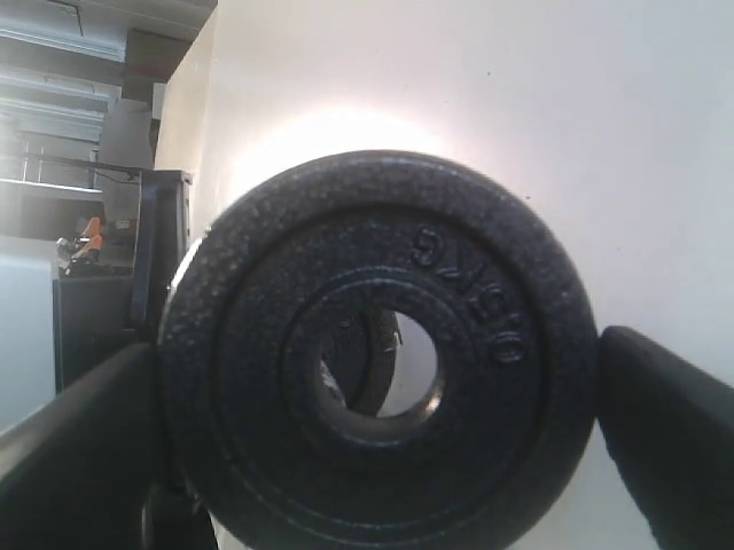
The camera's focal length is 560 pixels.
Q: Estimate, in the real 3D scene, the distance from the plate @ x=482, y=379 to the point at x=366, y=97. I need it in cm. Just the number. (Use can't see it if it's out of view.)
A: 30.5
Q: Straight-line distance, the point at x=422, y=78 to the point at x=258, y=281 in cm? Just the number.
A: 24.0
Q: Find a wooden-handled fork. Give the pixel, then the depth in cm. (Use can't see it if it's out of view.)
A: can't see it
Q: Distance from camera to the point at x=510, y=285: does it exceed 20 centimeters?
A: No.
